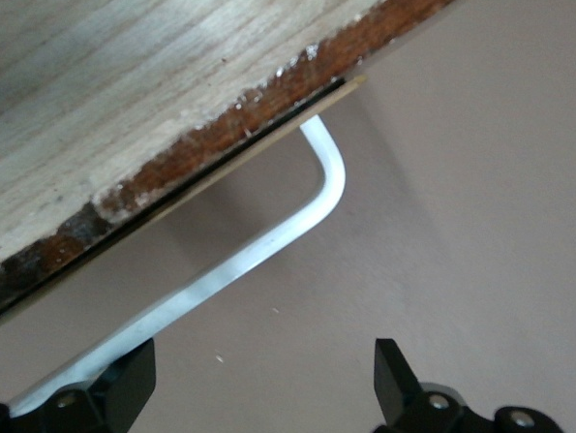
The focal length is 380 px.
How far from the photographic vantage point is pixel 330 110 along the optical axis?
0.271 m

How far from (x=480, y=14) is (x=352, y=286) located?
22.3 cm

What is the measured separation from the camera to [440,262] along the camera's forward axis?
0.946 ft

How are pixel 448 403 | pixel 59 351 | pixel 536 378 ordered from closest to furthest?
pixel 448 403
pixel 59 351
pixel 536 378

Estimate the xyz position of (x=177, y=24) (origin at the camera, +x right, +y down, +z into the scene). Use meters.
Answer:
(-0.051, -0.088, 0.171)

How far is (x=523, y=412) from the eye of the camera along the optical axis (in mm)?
97

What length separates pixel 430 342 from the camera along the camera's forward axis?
11.53 inches

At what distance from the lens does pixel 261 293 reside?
27.7 centimetres

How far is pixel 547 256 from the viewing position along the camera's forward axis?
296 mm

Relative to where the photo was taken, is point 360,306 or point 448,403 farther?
point 360,306

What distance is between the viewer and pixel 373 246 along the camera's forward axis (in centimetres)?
28.2

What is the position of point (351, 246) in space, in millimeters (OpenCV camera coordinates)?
(48, 22, 281)

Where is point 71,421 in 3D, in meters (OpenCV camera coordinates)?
(-0.056, 0.053, 0.095)

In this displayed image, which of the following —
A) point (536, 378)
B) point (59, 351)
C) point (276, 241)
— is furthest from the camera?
point (536, 378)

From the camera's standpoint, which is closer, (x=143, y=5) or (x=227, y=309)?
(x=143, y=5)

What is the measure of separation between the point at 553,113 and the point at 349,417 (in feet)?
0.930

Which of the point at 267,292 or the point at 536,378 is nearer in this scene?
the point at 267,292

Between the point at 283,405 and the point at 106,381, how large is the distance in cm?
20.0

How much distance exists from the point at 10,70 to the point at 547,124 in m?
0.346

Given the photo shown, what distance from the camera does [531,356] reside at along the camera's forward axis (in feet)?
0.991

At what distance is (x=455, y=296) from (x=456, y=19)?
0.683 feet

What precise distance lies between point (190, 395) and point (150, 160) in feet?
0.627

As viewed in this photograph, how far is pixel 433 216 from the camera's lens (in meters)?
0.285
